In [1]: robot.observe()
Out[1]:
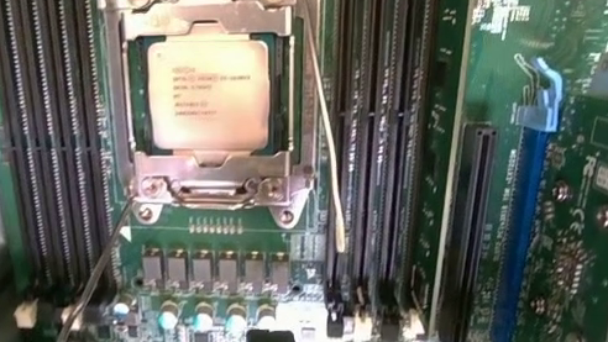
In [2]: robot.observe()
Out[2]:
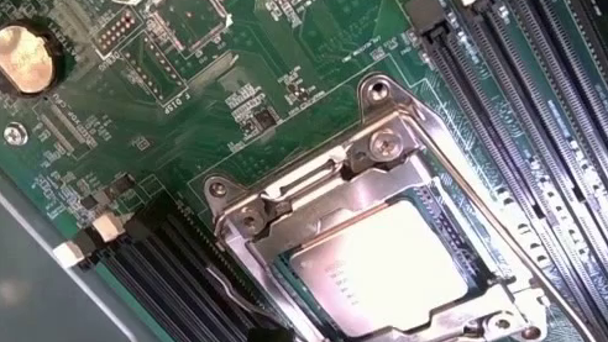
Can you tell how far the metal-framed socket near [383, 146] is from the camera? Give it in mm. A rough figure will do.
133 mm
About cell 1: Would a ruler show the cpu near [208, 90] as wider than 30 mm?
yep
